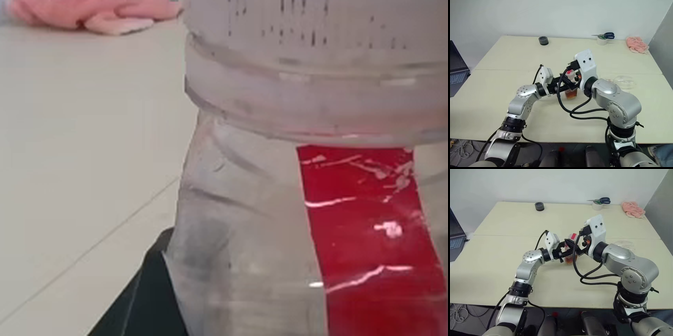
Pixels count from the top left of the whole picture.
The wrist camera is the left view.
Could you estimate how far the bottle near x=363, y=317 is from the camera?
57 millimetres

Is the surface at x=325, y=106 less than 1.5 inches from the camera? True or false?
false

